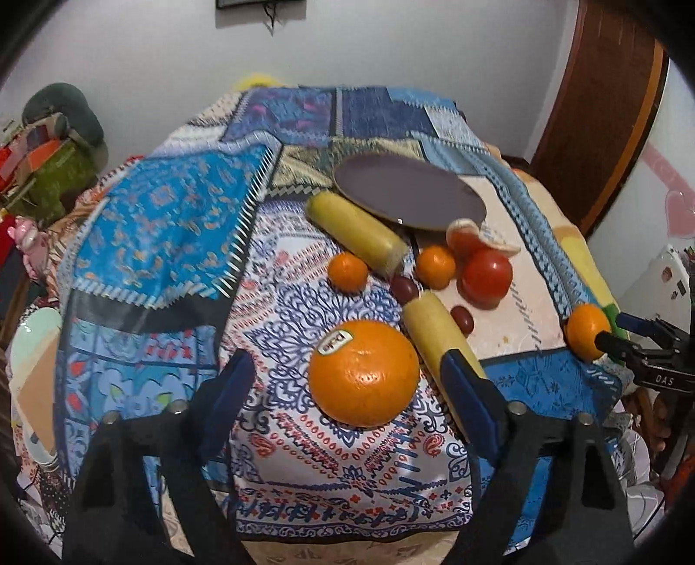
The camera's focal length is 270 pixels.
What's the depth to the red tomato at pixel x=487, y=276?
8.1 inches.
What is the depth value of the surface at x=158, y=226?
8.8 inches.
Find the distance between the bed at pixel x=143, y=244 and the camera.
8.3 inches.
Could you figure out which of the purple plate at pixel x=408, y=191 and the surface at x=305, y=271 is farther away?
The purple plate at pixel x=408, y=191.
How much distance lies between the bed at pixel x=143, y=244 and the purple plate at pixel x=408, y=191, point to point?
12.5 inches.
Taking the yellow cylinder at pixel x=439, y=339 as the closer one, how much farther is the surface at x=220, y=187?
4.5 inches.
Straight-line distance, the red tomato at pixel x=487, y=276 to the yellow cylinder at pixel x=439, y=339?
3.1 inches.
